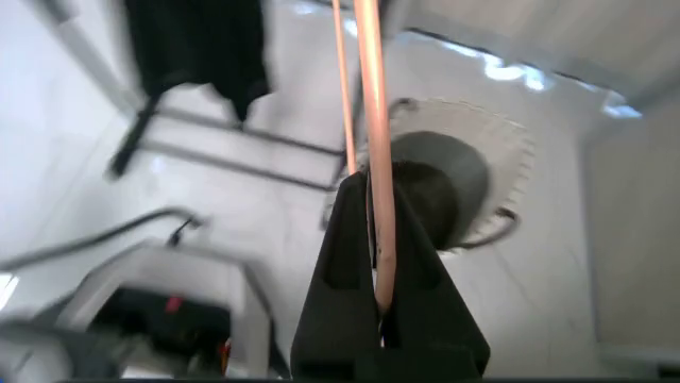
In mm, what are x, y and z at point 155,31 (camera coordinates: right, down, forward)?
(-292, -259, 546)

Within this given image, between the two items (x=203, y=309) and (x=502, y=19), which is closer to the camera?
(x=203, y=309)

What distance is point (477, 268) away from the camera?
1.14 m

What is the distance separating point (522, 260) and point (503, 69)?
806 mm

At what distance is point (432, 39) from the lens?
146.5cm

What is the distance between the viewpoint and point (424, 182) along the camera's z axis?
1.13 m

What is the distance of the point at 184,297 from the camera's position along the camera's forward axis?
0.80 meters

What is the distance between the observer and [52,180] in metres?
1.11

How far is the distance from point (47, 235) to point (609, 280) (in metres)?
1.79

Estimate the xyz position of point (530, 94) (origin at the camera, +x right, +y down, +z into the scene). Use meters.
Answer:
(0.804, -0.412, 1.425)

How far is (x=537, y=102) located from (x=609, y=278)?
28.34 inches

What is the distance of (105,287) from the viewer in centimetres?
77.5

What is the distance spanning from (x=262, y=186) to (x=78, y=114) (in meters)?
0.70

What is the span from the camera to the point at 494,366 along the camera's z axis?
1.04 meters

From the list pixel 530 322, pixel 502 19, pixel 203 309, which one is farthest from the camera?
pixel 502 19

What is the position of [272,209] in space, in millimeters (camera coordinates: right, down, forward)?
(-219, 54, 1157)

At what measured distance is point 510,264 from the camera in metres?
1.16

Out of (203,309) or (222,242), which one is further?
(222,242)

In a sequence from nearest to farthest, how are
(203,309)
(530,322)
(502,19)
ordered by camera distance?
(203,309)
(530,322)
(502,19)

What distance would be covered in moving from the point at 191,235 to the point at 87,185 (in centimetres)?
38.8

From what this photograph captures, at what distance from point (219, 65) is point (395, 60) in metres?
0.93

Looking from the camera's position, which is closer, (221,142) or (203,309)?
(203,309)

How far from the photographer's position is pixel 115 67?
127.7 centimetres
